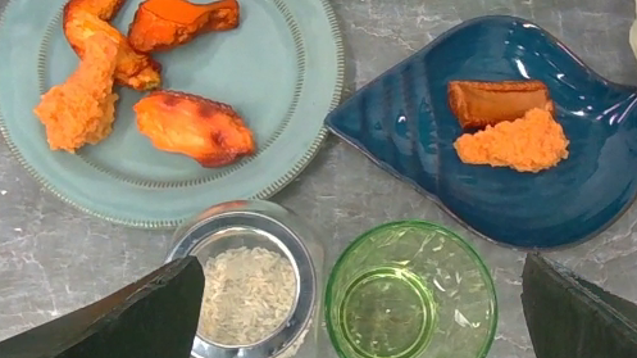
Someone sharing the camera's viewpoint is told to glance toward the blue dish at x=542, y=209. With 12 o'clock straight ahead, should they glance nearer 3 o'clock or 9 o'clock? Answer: 3 o'clock
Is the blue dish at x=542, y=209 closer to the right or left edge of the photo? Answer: right
